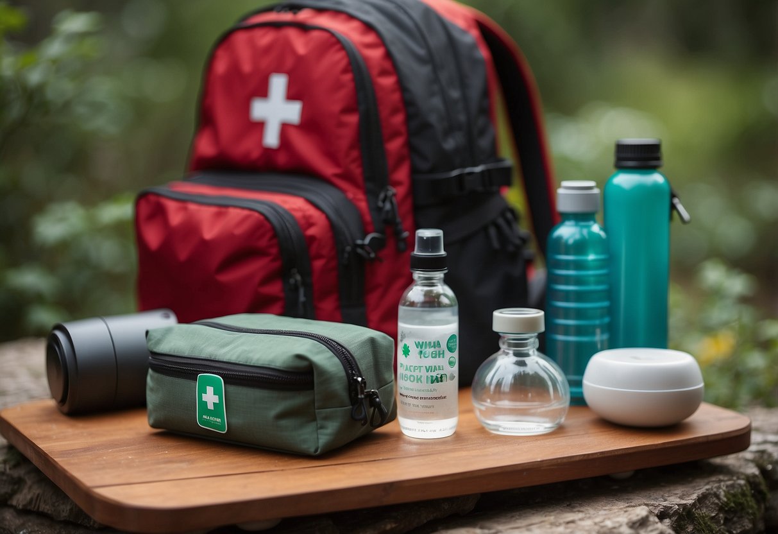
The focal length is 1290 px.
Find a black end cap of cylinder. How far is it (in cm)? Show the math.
Position in the image: (58, 365)
Opposite edges: (56, 329), (58, 404)
Size in the image = √((58 − 56)² + (404 − 329)²) = 75 px
Physical size ≈ 6.9 cm
Depth = focal length × physical size ÷ size in the image = 1290 × 6.9 ÷ 75 = 118.7 cm
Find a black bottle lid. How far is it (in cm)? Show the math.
Position in the image: (639, 153)
Opposite edges: (616, 153), (661, 153)
Size in the image = 661 − 616 = 45 px
Physical size ≈ 4.2 cm
Depth = focal length × physical size ÷ size in the image = 1290 × 4.2 ÷ 45 = 120.4 cm
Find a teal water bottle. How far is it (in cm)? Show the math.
Position in the image: (576, 284)
Opposite edges: (575, 402), (580, 180)
Size in the image = √((580 − 575)² + (402 − 180)²) = 222 px
Physical size ≈ 21.0 cm
Depth = focal length × physical size ÷ size in the image = 1290 × 21.0 ÷ 222 = 122.0 cm
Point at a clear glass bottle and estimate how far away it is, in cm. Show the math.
Position in the image: (428, 344)
Opposite edges: (428, 228), (428, 437)
Size in the image = 437 − 228 = 209 px
Physical size ≈ 17.8 cm
Depth = focal length × physical size ÷ size in the image = 1290 × 17.8 ÷ 209 = 109.9 cm
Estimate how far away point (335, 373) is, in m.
1.043
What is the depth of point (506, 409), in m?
1.130
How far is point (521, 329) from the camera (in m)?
1.108
